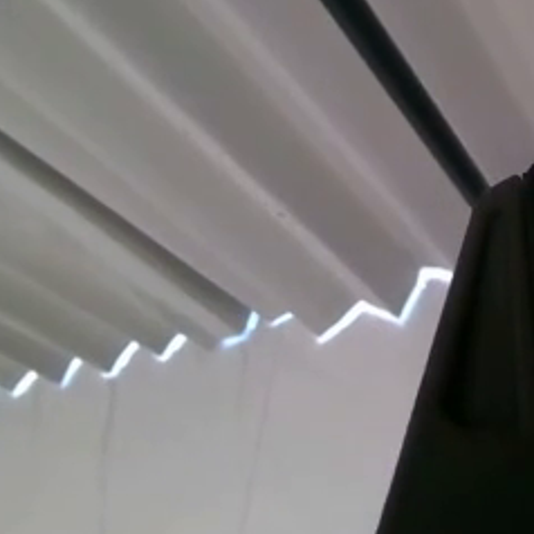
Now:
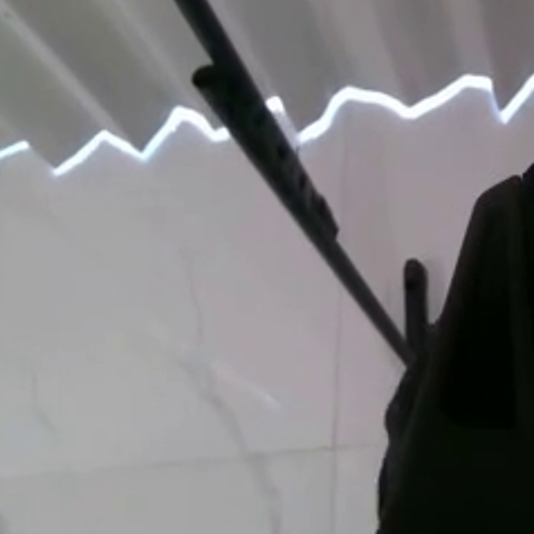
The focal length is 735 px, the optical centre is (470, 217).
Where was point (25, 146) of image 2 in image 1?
[292, 317]
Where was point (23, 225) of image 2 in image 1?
[303, 384]
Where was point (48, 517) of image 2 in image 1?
out of view
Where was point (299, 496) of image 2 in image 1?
out of view
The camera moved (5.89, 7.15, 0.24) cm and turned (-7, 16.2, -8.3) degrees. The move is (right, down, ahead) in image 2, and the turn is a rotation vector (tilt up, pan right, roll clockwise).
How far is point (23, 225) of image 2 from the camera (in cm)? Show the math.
Same point in image 1: (303, 384)
Lens distortion: too large to triangulate
Estimated depth ≈ 144.2 cm
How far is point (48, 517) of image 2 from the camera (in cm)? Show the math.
Same point in image 1: out of view, so can't triangulate
Estimated depth ≈ 114.9 cm
